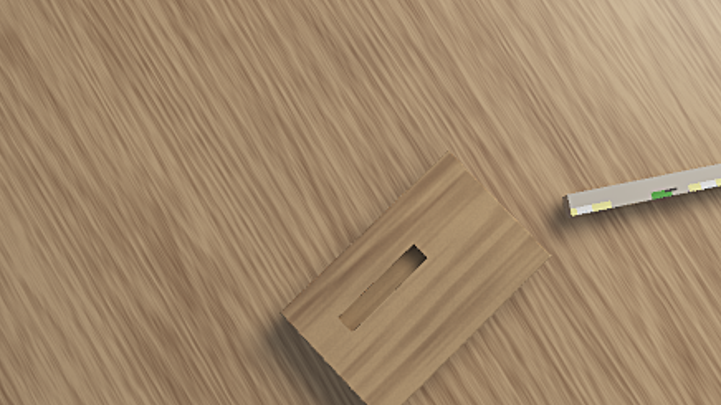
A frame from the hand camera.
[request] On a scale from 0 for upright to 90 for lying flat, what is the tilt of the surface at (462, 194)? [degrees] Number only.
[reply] 90
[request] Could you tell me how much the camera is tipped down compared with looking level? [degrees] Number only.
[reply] 85
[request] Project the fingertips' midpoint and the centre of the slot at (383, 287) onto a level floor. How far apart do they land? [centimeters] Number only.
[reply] 3.7
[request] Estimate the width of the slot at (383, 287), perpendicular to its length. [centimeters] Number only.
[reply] 0.8
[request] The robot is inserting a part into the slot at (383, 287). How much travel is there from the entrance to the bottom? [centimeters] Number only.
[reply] 0.7
